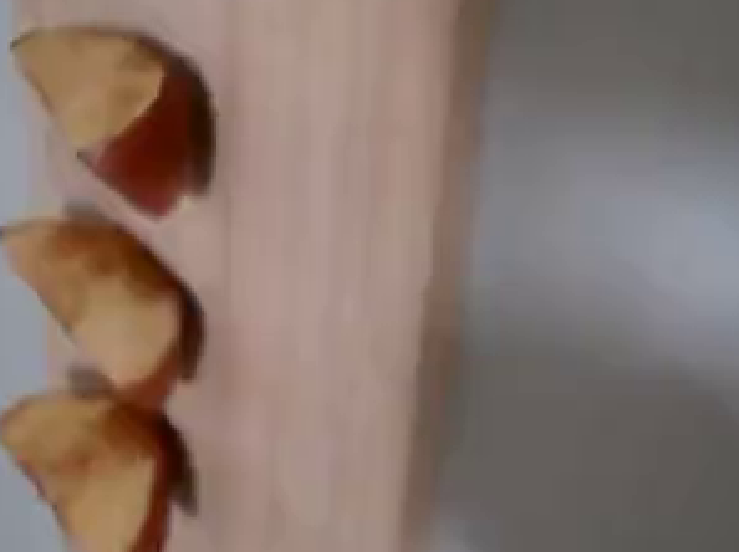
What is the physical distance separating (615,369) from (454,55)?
0.056 meters

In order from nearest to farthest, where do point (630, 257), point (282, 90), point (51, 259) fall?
point (630, 257)
point (282, 90)
point (51, 259)

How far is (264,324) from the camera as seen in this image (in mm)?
177

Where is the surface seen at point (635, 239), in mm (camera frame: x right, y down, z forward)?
(40, -5, 130)

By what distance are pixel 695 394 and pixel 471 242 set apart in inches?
1.80

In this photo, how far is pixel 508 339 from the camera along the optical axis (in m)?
0.154

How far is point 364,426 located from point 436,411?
1.4 centimetres

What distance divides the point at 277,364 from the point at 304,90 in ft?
0.191

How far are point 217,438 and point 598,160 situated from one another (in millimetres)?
115

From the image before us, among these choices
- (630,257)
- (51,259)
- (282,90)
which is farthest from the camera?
(51,259)

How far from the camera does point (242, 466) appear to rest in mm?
199

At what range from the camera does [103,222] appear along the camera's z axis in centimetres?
20.8

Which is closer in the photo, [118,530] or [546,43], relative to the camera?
[546,43]

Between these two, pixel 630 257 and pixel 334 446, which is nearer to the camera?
pixel 630 257

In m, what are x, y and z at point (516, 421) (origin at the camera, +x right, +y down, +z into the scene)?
(0.027, 0.027, 0.158)

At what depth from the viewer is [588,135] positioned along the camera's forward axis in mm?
131

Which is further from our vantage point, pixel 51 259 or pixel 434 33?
pixel 51 259

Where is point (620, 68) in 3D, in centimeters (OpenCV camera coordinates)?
(3.7, -3.0, 12.4)

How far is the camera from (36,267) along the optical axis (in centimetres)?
18.7

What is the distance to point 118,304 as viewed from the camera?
18.1 cm

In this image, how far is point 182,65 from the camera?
17.4 centimetres

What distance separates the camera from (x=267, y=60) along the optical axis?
6.13 inches
